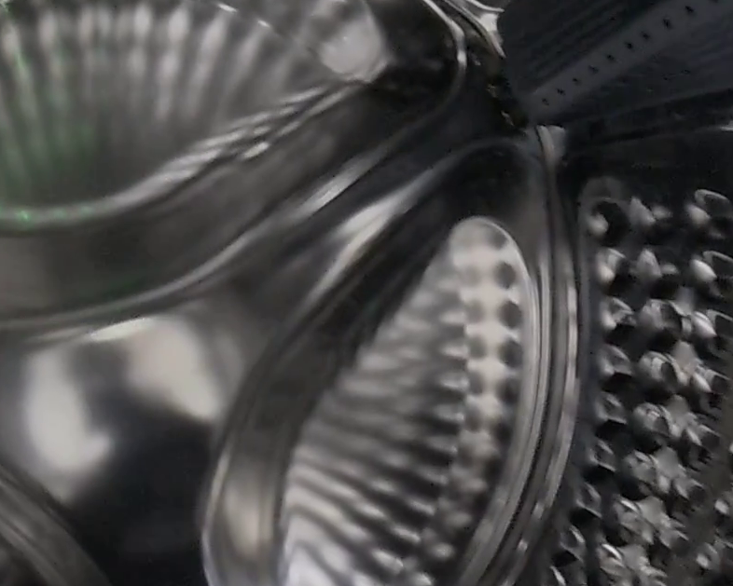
**Question:** Give me the depth of the surface at <308, 37>.
A) 4.7 inches B) 7.9 inches C) 1.7 inches D) 2.8 inches
**Answer:** B)

**Question:** Need to know the nearer one: the surface at <630, 167> or the surface at <530, 338>.
A) the surface at <530, 338> B) the surface at <630, 167>
**Answer:** B)

**Question:** Let me know the depth of the surface at <385, 23>.
A) 8.3 inches B) 5.4 inches
**Answer:** A)

**Question:** Report the depth value at the surface at <611, 238>.
A) 4.9 inches B) 17.0 inches C) 9.1 inches D) 31.7 inches
**Answer:** C)

